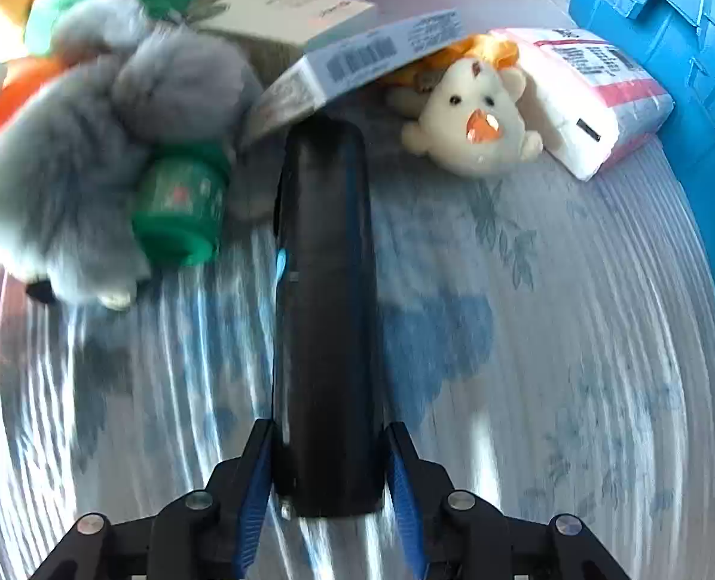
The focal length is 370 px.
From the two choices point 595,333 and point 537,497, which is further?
point 595,333

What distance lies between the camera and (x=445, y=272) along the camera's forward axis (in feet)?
0.645

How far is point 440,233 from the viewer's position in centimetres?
20.3

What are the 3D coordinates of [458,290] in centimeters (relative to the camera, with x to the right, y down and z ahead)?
(5.5, -0.1, 19.4)

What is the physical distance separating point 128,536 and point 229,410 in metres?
0.094

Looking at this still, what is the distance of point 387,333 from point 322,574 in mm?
125

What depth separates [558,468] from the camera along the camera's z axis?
0.159 meters

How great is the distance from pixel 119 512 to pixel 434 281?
20.5 centimetres

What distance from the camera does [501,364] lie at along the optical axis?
0.591 ft

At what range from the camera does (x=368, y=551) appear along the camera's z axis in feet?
0.455

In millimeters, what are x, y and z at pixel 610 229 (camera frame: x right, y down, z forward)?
(181, -50, 216)

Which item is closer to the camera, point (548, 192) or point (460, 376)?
point (460, 376)

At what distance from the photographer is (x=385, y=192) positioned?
0.207 m

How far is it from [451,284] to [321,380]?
0.361 ft

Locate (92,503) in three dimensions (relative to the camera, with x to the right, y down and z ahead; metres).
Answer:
(-0.134, 0.105, 0.127)

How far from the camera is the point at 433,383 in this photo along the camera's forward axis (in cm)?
17.5

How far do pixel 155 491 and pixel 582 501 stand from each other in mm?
226

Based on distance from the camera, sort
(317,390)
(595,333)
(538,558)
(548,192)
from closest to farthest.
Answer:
1. (538,558)
2. (317,390)
3. (595,333)
4. (548,192)

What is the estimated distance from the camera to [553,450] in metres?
0.163

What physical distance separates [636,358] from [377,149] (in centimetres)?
21.0

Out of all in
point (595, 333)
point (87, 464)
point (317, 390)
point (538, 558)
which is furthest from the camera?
point (595, 333)

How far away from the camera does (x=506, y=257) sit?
0.665ft
